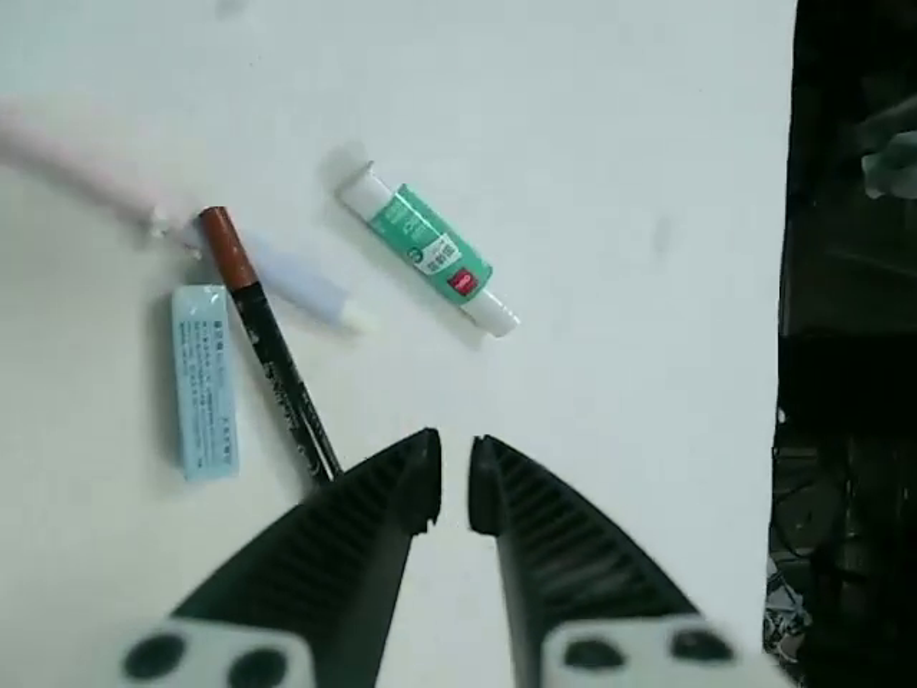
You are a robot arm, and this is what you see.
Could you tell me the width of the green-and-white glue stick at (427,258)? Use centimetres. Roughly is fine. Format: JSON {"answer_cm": 2}
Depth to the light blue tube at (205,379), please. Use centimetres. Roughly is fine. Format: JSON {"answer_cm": 22}
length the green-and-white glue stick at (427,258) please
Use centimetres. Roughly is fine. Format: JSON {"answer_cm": 9}
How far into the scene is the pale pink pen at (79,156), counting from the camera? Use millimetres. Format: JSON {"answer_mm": 203}
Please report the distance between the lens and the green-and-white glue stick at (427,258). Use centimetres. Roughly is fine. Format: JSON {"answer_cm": 25}
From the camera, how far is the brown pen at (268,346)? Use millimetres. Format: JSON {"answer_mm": 222}
